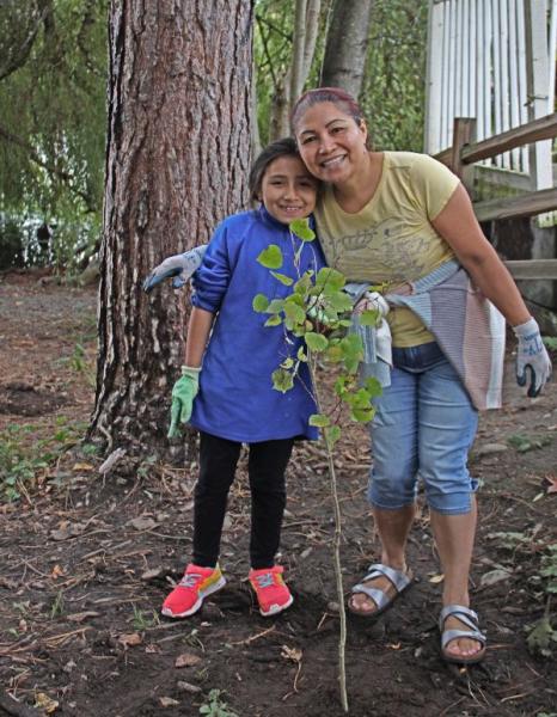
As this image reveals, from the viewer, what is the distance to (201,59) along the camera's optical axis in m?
3.90

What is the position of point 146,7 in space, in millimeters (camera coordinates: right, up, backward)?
(-561, 1489, -3867)

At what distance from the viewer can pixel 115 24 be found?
399 cm

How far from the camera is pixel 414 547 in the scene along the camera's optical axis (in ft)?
11.7

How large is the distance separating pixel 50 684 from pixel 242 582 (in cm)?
83

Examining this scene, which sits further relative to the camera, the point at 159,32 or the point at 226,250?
the point at 159,32

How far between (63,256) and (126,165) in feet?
26.1

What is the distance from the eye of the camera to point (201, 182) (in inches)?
156

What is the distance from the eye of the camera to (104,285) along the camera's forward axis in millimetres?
4152

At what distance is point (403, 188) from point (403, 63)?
7661 mm

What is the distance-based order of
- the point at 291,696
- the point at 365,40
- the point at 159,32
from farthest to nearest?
the point at 365,40 > the point at 159,32 > the point at 291,696

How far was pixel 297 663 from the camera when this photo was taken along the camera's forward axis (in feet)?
9.05

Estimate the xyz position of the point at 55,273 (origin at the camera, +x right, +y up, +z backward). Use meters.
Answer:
(-2.97, 1.14, -12.15)

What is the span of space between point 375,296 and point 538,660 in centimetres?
119

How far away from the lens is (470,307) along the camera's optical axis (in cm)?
271

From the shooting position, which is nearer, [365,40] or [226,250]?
[226,250]

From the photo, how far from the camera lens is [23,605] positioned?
3.11m

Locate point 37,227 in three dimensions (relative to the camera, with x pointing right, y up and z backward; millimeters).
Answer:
(-3411, 1853, -12898)

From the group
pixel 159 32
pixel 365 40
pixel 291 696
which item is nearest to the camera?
pixel 291 696

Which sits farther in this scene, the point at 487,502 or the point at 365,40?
the point at 365,40

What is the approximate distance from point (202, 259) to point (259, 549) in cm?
99

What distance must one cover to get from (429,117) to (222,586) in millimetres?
5892

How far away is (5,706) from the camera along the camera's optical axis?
2.48m
